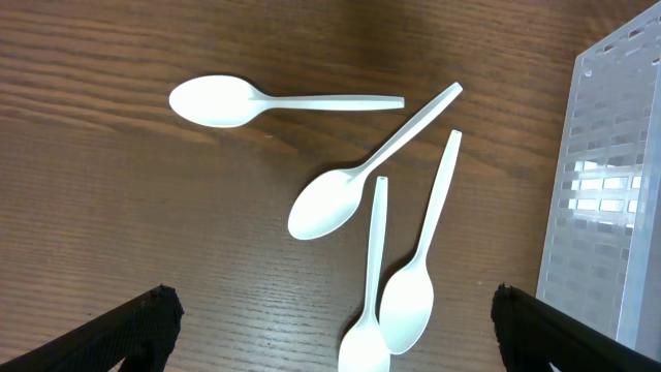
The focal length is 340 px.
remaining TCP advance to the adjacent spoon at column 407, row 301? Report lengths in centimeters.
11.3 cm
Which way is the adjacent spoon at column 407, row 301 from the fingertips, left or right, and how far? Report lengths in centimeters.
5.5 cm right
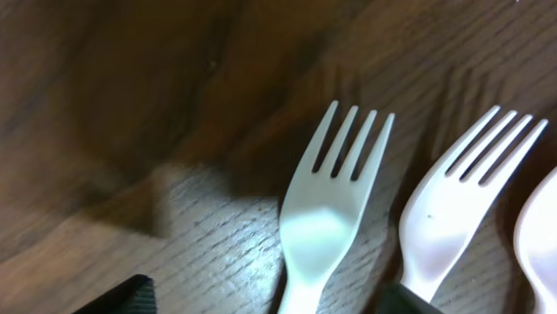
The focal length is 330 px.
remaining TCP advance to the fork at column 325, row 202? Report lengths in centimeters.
2.3 cm
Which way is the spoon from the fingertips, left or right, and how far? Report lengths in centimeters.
9.5 cm right
